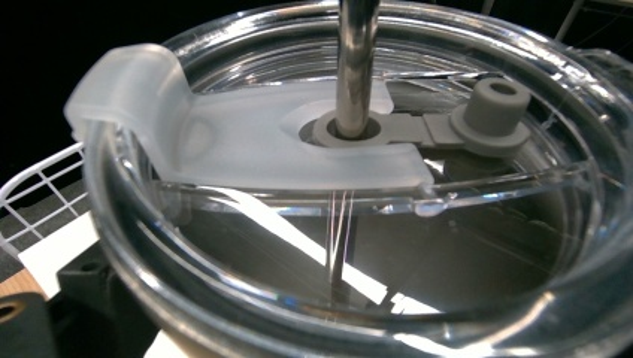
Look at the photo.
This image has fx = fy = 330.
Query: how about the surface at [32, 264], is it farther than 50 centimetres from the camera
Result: no
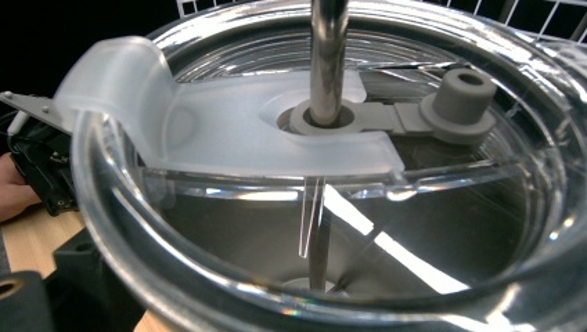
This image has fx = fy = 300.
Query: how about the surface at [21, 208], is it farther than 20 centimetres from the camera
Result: yes
